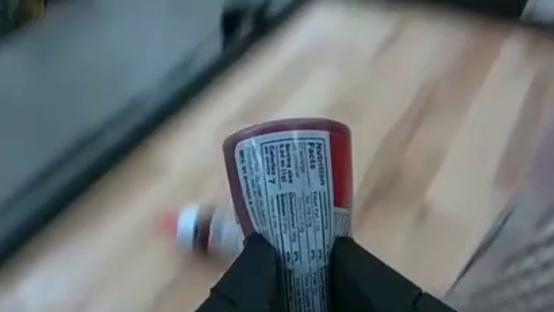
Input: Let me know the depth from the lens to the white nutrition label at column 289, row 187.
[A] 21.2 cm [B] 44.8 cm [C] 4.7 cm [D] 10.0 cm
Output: D
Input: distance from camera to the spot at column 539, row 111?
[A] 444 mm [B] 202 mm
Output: A
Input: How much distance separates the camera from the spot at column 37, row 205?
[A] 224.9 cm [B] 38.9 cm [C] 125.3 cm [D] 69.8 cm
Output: B
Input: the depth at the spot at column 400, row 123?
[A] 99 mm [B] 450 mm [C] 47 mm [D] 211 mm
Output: B
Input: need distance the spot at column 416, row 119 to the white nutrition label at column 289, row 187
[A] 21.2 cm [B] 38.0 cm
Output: B
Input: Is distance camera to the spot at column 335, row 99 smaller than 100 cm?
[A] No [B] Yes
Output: B
